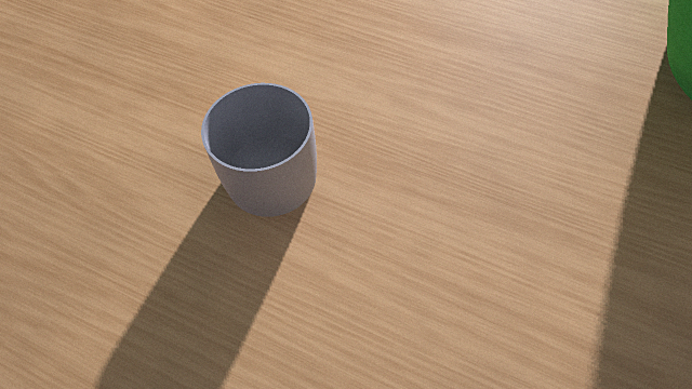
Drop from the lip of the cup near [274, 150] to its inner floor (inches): 1.6
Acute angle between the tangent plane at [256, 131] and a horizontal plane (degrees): 85
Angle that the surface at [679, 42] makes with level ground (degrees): 73
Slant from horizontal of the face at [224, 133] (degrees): 88
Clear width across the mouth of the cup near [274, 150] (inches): 2.0
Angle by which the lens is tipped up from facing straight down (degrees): 32
